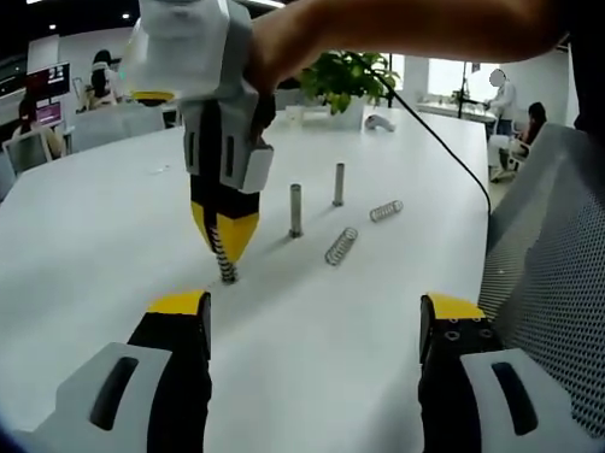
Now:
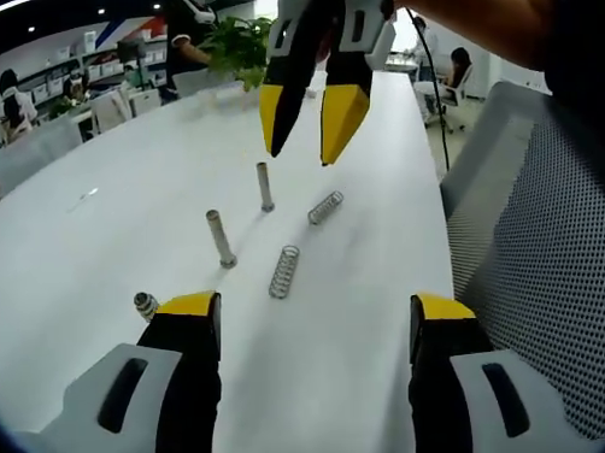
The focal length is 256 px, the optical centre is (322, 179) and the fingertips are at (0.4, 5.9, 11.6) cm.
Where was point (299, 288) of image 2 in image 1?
[350, 262]
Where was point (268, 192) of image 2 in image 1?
[340, 190]
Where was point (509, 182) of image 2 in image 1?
[545, 212]
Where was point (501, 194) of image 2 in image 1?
[537, 222]
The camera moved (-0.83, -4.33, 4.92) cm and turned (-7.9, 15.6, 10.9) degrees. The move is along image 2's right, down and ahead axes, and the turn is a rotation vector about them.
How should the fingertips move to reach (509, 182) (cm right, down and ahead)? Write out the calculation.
Match in image 1: (545, 212)
Lens distortion: too large to triangulate
Depth ≈ 20.8 cm
Right of the camera ≈ 18.8 cm
Down from the camera ≈ 0.3 cm
From the fingertips = (right, down, depth) - fingertips = (18.8, 0.3, 20.8) - (0.4, 5.9, 11.6) = (18.4, -5.6, 9.2) cm
Between the fingers? no
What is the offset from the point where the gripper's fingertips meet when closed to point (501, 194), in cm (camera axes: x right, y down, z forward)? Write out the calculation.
Match in image 1: (537, 222)
Lens distortion: too large to triangulate
Depth ≈ 21.3 cm
Right of the camera ≈ 18.1 cm
Down from the camera ≈ 1.5 cm
From the fingertips = (right, down, depth) - fingertips = (18.1, 1.5, 21.3) - (0.4, 5.9, 11.6) = (17.7, -4.4, 9.7) cm
Between the fingers? no
